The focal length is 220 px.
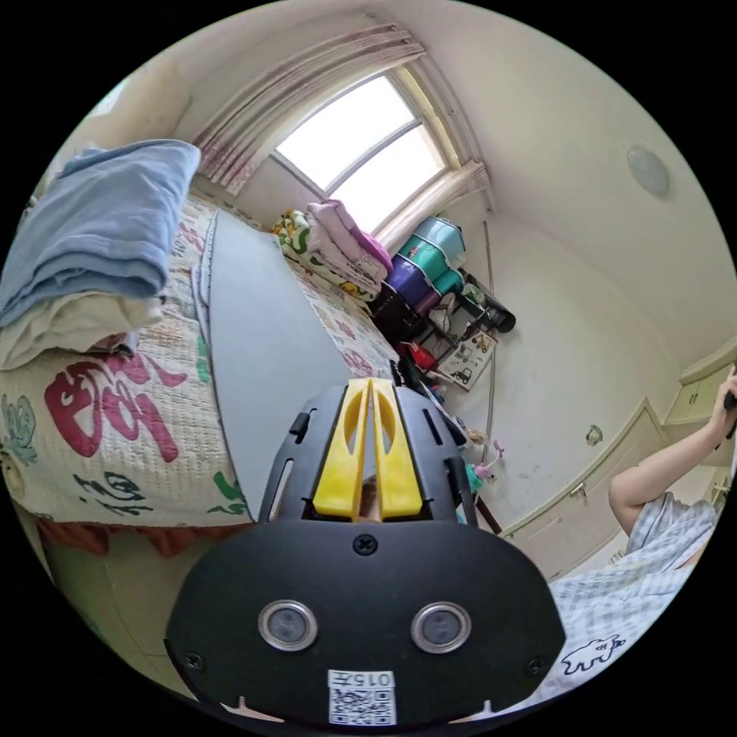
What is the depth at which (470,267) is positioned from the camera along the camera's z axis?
2.577m

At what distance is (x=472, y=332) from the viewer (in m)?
2.054

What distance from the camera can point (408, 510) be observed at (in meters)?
0.060

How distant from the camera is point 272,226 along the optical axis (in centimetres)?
153.3

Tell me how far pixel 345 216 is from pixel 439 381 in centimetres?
190.7

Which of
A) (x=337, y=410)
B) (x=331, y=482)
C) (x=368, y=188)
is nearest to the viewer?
(x=331, y=482)

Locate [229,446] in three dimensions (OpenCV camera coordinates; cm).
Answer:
(-19.0, 9.6, 24.5)

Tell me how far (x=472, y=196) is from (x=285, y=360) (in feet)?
10.647

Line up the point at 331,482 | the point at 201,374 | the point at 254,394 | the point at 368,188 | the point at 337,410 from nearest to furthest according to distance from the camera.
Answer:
the point at 331,482, the point at 337,410, the point at 201,374, the point at 254,394, the point at 368,188

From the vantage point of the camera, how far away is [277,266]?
94.6 centimetres

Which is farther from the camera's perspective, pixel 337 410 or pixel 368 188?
pixel 368 188

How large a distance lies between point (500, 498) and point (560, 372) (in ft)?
5.044

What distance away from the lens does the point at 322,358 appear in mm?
630

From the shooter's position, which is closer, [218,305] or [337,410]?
[337,410]

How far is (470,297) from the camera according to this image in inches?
84.90

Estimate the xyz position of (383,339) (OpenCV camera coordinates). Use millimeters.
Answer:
(107, -285, 1715)

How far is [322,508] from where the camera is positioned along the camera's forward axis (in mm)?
60

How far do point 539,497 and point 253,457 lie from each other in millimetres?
2731

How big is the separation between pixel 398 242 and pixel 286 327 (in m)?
2.100

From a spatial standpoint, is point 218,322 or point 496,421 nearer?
point 218,322

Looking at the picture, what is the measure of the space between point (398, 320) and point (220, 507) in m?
2.371

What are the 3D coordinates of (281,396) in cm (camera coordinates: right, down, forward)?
(-17.1, 4.1, 39.2)

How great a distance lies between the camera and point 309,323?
73.8 centimetres
